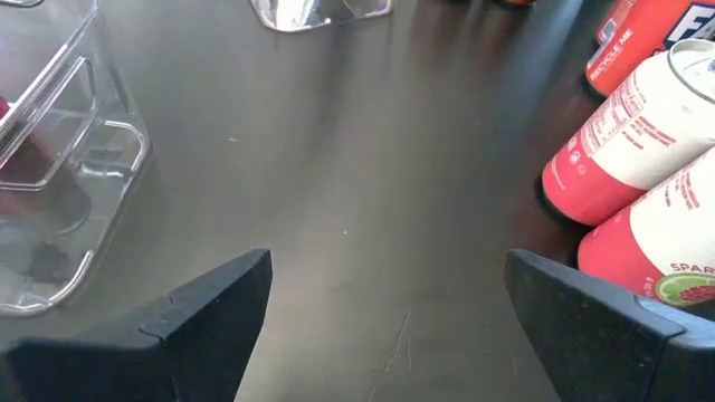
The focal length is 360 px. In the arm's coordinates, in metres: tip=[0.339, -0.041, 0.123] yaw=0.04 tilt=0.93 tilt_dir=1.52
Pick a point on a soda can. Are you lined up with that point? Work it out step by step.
Soda can: pixel (646, 133)
Where the gripper would land, going straight down: (351, 353)
Gap right in the image ~ 0.150 m
Gap up in the image ~ 0.097 m
Image right, in the arm's axes = (cos(yaw), sin(yaw)) = (cos(0.04), sin(0.04)) = (0.999, 0.040)
Image up, in the arm's axes = (-sin(yaw), cos(yaw)) = (-0.040, 0.999)
Move = gap right * image right + gap up * image up = 0.150 * (0.999, 0.040) + 0.097 * (-0.040, 0.999) = (0.146, 0.103) m
New position = tip + move = (0.339, -0.041) + (0.146, 0.103) = (0.485, 0.062) m
Distance to move = sqrt(0.146**2 + 0.103**2) = 0.179 m
Lined up (within 0.02 m)? 0.179 >= 0.02, so no
